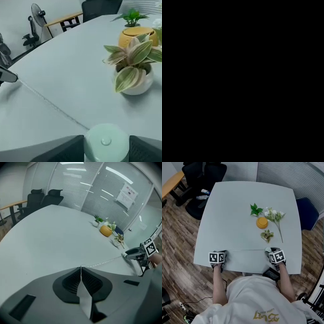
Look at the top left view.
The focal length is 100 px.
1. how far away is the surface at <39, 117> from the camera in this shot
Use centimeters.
19.4
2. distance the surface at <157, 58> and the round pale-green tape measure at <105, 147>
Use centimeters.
11.6
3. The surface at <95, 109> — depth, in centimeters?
16.0
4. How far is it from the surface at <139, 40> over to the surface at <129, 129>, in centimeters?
12.1
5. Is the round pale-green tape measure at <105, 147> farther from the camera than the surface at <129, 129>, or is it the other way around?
surface at <129, 129>
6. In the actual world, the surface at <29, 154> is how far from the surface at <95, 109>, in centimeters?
12.1
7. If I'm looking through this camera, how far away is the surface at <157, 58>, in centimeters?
9.2
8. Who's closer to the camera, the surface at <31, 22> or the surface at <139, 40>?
surface at <139, 40>
